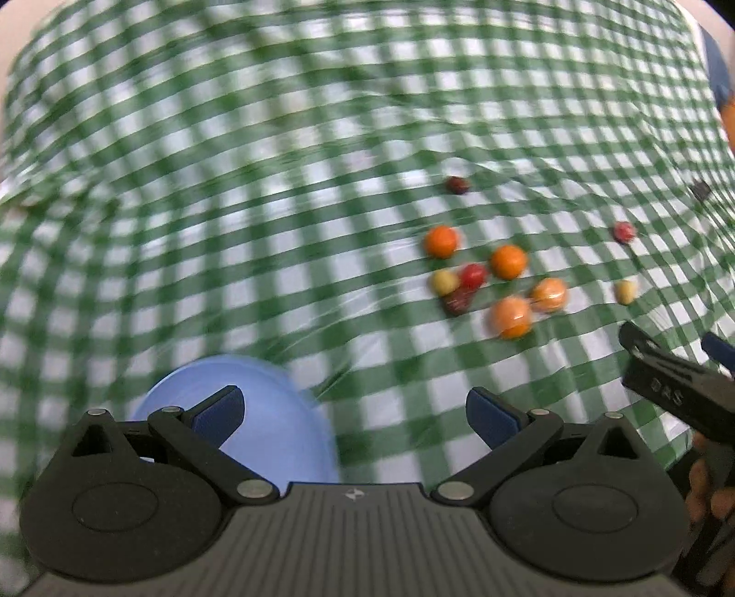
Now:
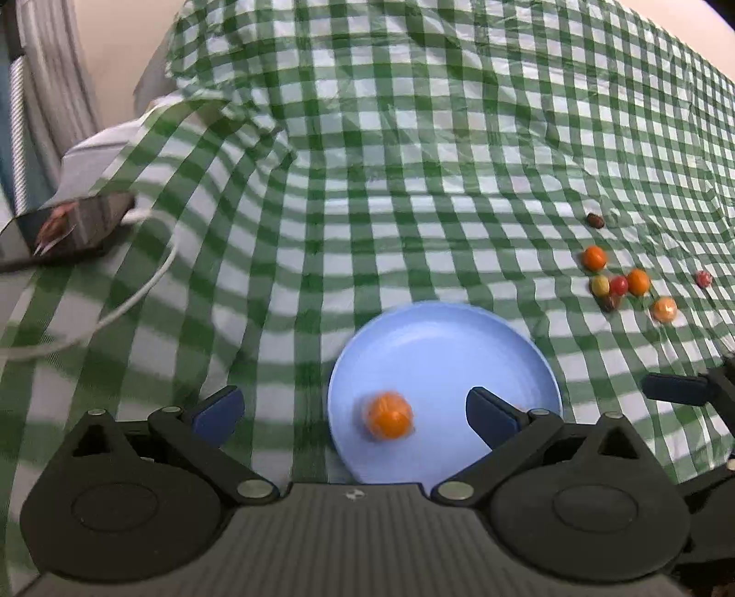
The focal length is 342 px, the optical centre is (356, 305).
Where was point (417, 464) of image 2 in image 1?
hidden
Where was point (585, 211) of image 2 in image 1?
[443, 176]
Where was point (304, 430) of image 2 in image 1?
hidden
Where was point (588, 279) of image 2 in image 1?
[430, 274]
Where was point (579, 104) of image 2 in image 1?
[433, 43]
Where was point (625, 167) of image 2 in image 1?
[508, 105]
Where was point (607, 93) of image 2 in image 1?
[472, 22]
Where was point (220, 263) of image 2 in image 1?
[42, 356]
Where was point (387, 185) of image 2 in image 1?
[206, 205]
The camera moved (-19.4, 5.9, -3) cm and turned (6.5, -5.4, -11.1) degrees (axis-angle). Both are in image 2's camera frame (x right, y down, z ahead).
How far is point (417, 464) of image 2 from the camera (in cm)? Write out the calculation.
In image 1: hidden, so can't triangulate
Depth ≈ 24.0 cm
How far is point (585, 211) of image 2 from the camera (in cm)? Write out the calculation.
In image 1: (443, 176)
Lens distortion: too large to triangulate
Depth ≈ 46.3 cm
